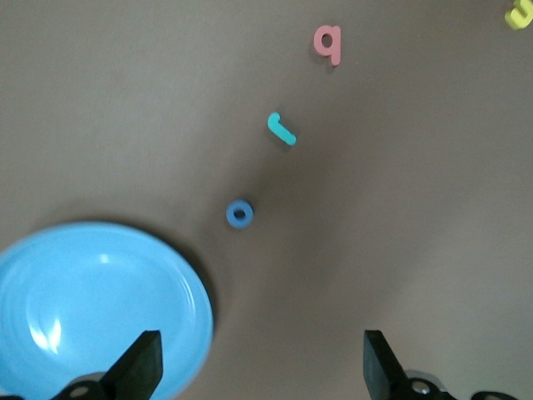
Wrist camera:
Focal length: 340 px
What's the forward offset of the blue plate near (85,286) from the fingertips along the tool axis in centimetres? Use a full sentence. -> Depth-wise, along the approach, the blue plate near (85,286) lies in front of the fingers by 14.5 cm.
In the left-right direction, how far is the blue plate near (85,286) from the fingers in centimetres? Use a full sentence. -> The horizontal offset in the image from the tool tip to the blue plate near (85,286) is 17.3 cm to the left.
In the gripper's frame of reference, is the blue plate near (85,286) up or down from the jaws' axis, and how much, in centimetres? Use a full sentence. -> The TCP, moving up or down in the gripper frame to center on the blue plate near (85,286), needs to go 2.2 cm down.
